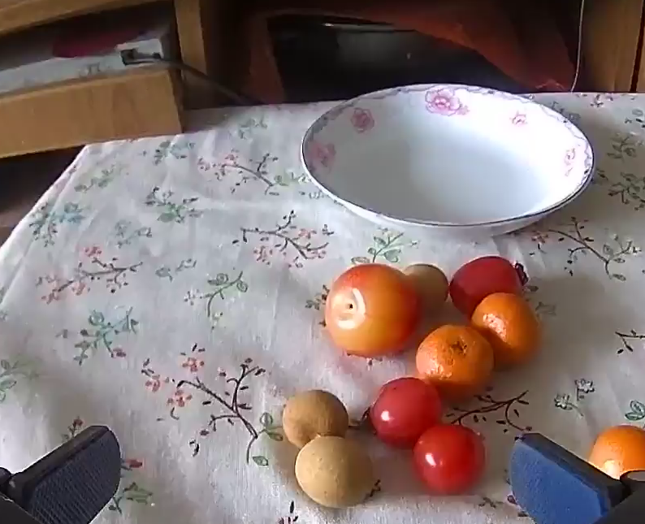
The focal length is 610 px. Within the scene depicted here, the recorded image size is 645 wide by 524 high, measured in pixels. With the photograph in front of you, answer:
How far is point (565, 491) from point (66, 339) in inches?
10.44

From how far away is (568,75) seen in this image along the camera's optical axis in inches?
23.15

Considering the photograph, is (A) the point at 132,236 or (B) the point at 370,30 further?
(B) the point at 370,30

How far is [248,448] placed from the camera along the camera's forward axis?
9.69 inches

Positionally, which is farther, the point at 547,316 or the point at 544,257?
the point at 544,257

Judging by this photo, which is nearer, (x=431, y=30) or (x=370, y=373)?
(x=370, y=373)

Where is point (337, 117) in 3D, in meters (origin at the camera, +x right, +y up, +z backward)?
(0.011, 0.102, -0.418)

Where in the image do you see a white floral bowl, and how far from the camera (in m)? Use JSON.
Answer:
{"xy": [448, 157], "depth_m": 0.413}

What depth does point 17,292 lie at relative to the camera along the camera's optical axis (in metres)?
0.329

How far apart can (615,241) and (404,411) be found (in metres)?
0.186

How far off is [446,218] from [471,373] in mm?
132

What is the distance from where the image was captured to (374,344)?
0.267m

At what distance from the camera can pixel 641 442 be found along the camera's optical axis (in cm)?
20.0

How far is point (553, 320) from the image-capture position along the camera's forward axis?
0.294m

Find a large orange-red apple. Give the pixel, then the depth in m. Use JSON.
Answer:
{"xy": [372, 311], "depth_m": 0.264}

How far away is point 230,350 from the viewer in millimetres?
293

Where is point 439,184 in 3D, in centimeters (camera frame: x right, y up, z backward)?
(7.6, 5.1, -38.9)

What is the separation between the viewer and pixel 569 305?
11.82 inches

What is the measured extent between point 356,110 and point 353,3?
17.6cm
